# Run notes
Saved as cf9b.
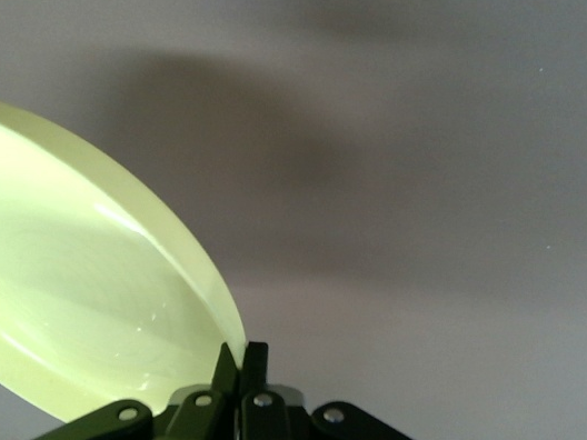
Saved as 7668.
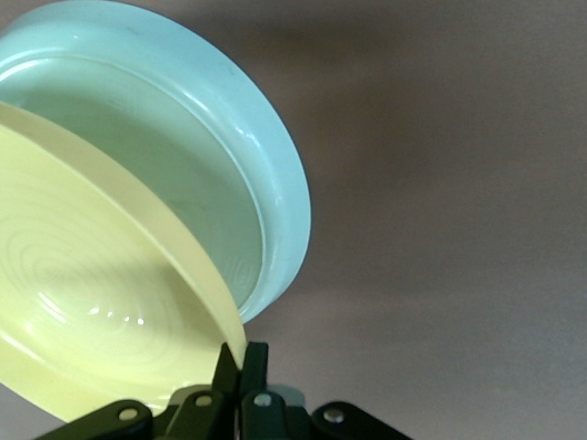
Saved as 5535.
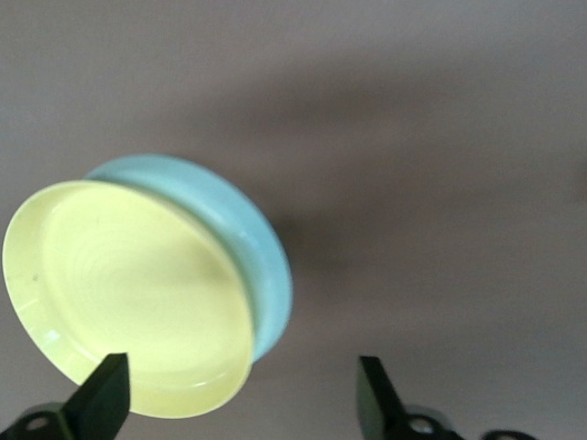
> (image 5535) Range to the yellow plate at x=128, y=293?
26.5 centimetres.
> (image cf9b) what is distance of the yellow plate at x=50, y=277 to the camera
17.6 centimetres.
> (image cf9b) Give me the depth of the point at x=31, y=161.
13.6 centimetres.
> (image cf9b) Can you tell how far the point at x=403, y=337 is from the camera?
39.1 centimetres.
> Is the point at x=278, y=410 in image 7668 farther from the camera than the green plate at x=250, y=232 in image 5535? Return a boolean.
False
